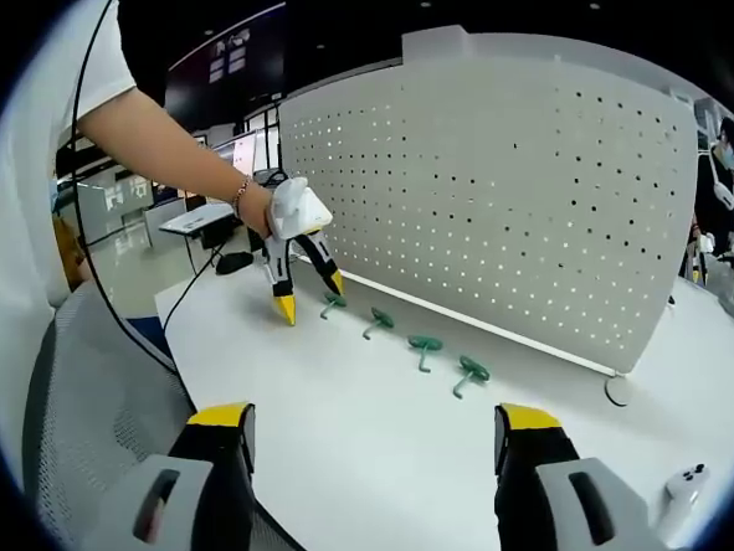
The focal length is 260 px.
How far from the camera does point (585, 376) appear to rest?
240mm

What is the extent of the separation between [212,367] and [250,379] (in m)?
0.066

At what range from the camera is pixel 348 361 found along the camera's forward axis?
12.36 inches

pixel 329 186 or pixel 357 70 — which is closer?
pixel 329 186

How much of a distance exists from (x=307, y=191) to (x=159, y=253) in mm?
3857

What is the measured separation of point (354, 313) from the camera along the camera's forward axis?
1.342 feet

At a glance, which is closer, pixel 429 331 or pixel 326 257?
pixel 429 331

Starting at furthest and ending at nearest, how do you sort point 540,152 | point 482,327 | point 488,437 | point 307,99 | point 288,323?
point 307,99
point 288,323
point 482,327
point 540,152
point 488,437

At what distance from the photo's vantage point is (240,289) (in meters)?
0.492

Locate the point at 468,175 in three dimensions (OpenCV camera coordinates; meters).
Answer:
(0.127, -0.126, 0.295)

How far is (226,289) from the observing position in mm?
495

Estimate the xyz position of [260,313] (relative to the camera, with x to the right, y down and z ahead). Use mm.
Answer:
(-181, 63, 416)

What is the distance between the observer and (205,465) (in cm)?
5.2

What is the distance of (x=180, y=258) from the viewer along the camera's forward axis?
257.6cm

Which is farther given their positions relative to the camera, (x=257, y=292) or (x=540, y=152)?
(x=257, y=292)

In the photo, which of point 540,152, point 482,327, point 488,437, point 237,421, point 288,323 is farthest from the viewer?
point 288,323

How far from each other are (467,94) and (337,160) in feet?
0.824

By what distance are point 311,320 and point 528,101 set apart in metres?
0.423

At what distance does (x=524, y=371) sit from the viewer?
0.892 feet

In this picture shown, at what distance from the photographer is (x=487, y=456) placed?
18.2 centimetres

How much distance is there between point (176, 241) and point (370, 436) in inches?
173.94

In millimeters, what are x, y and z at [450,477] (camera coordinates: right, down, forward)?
(72, 175, 170)

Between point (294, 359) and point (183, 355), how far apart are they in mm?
186
